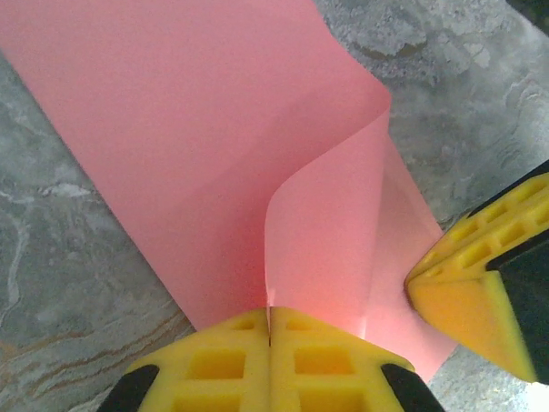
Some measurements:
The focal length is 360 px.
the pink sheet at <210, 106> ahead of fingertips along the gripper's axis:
4.2cm
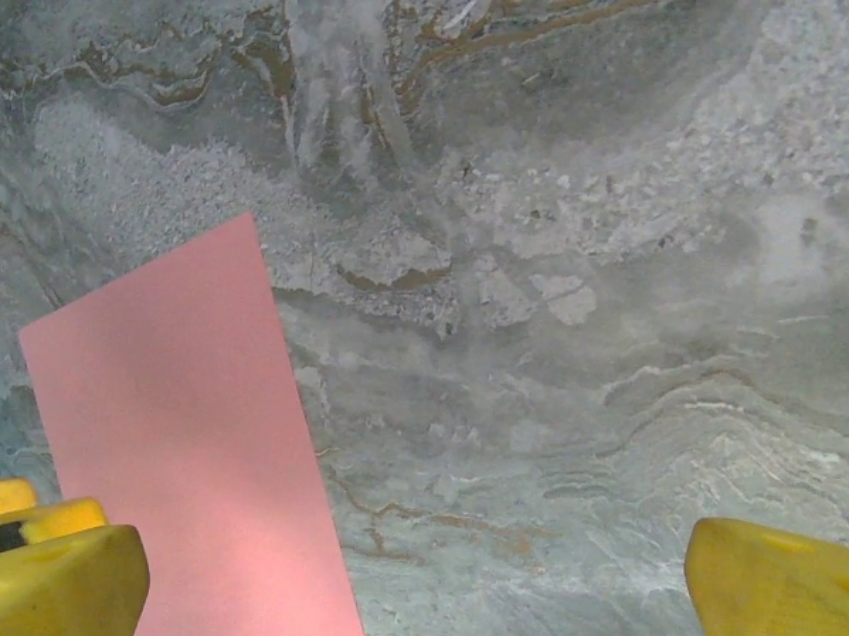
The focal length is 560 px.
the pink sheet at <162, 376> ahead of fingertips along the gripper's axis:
13.6cm
